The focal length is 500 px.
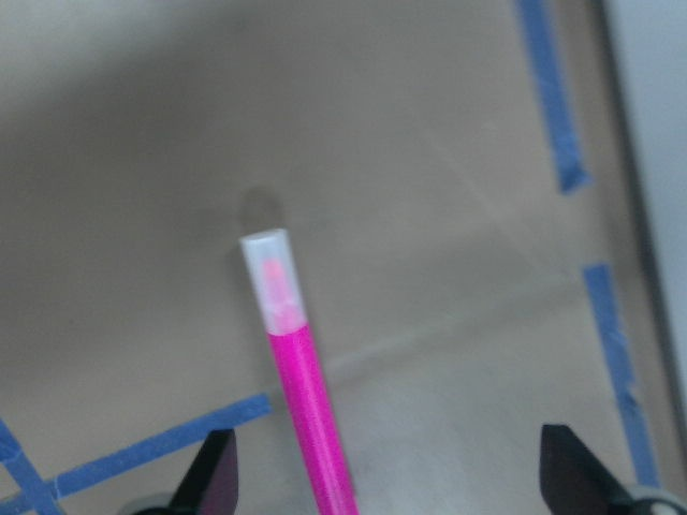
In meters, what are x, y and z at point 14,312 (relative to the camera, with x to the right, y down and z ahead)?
(-0.137, 0.023, 0.202)

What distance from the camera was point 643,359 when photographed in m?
0.23

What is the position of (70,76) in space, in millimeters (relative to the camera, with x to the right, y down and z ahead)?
(-102, -66, 181)

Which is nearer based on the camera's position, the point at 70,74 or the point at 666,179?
the point at 70,74

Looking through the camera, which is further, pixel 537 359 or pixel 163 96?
pixel 537 359

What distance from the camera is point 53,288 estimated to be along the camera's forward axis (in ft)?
0.66

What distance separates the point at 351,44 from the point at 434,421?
0.17 meters

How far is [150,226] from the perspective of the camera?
0.649 ft

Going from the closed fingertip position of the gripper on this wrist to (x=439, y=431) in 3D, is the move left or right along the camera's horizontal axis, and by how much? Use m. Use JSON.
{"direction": "right", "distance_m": 0.031}

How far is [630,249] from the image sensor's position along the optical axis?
21.3 centimetres

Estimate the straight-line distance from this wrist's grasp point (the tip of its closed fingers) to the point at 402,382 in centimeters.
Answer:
6.6

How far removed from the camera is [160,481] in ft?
0.75

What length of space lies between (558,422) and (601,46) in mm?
167

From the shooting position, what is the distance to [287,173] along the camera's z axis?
19.7 cm

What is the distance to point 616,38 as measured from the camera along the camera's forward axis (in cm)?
18.5

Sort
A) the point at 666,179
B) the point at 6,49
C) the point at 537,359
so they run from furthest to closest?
the point at 537,359 > the point at 666,179 > the point at 6,49

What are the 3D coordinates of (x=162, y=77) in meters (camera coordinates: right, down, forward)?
(-0.069, -0.066, 0.184)

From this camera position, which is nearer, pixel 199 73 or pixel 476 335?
pixel 199 73

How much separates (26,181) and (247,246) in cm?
8.7

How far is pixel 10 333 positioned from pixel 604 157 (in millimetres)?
254

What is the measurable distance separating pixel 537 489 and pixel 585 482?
0.15 metres

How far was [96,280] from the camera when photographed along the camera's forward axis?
0.20m

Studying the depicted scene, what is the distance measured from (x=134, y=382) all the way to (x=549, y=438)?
167mm

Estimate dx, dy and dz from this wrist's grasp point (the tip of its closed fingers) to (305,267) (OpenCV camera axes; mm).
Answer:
(-30, -54, 47)

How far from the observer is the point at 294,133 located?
19.3 cm

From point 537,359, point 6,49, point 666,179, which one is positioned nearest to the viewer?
point 6,49

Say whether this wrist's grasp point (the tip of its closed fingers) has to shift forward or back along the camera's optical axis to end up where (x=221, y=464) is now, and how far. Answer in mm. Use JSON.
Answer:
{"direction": "back", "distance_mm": 31}
